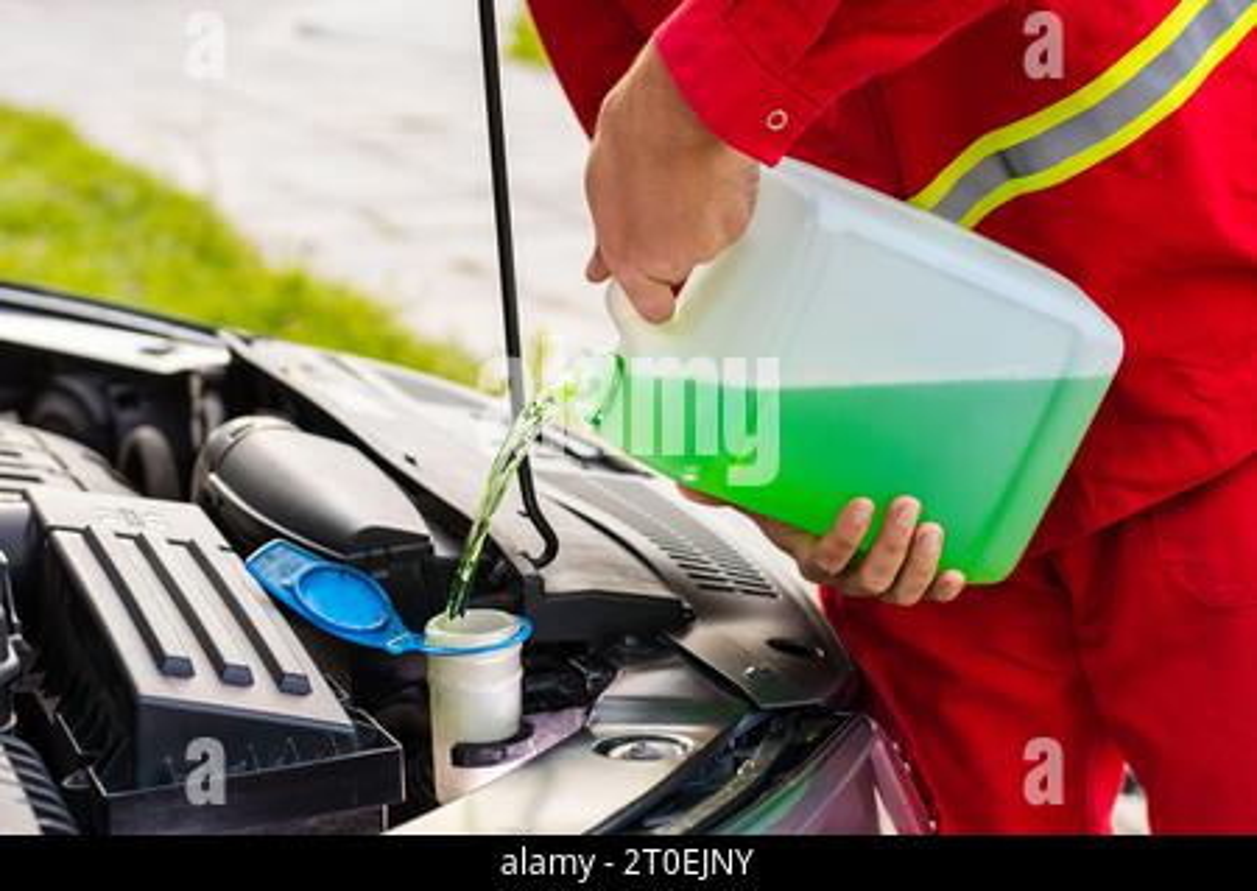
In camera coordinates, the white plastic jug @ column 867, row 370 has a depth of 162 cm.
From the lens, the plastic engine cover @ column 188, row 666 is about 154 cm away.
Point column 1001, row 730 appears at a camera distance of 183 cm.
Looking through the camera, point column 152, row 356 is about 213 cm away.
